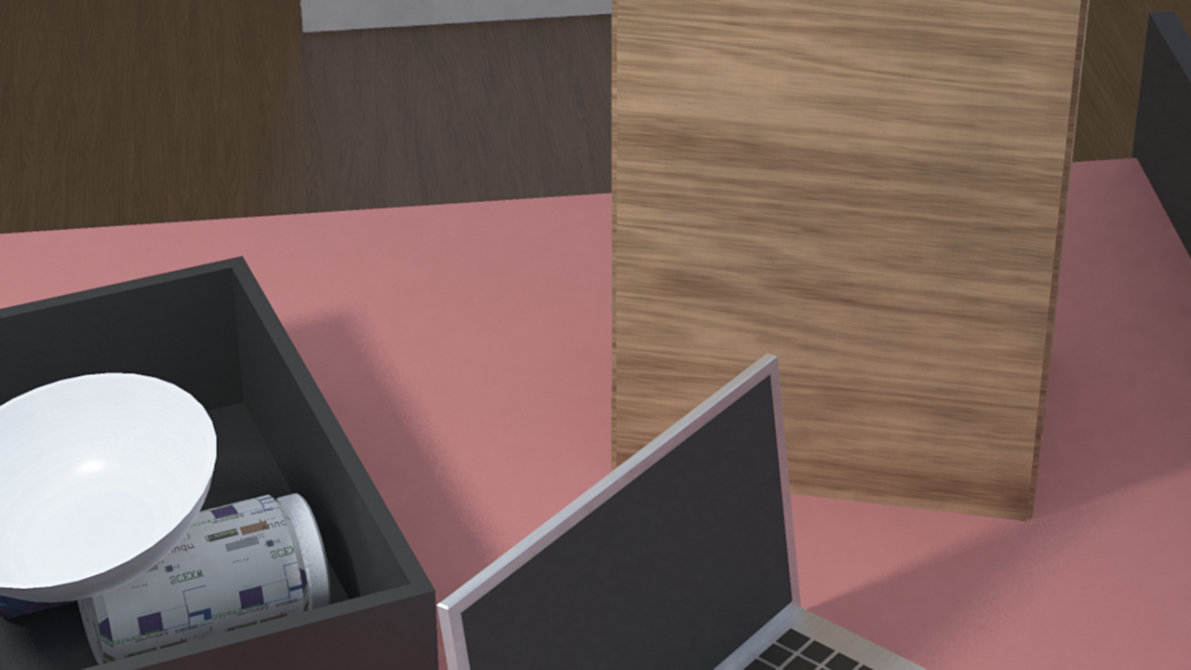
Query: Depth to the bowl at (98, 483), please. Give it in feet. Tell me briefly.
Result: That's 6.1 feet.
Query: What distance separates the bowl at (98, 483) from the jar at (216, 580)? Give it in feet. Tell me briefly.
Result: It's about 0.3 feet.
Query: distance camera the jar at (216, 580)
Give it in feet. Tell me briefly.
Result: Approximately 5.9 feet.
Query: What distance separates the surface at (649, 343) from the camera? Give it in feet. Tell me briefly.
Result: Estimated at 6.4 feet.
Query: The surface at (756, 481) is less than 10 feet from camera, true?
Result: yes
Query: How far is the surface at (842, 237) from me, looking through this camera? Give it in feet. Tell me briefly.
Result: 6.1 feet or so.
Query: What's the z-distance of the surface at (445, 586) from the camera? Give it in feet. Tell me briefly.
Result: I'd estimate 6.3 feet.
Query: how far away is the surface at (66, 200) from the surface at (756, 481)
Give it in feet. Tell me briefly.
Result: The distance is about 7.3 feet.
